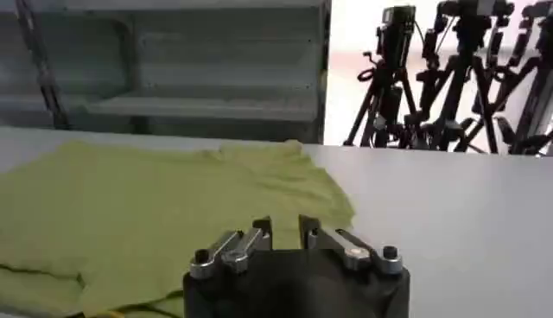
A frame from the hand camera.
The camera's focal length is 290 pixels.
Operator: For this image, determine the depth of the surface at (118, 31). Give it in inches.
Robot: 50.5 in
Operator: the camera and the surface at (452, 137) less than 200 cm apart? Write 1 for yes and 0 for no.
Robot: 1
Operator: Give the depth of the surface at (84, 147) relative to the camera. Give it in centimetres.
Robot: 53.1 cm
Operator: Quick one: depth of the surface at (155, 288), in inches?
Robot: 9.5 in
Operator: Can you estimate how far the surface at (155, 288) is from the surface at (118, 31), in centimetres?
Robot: 140.6 cm
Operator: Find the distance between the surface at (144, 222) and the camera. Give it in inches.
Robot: 12.7 in
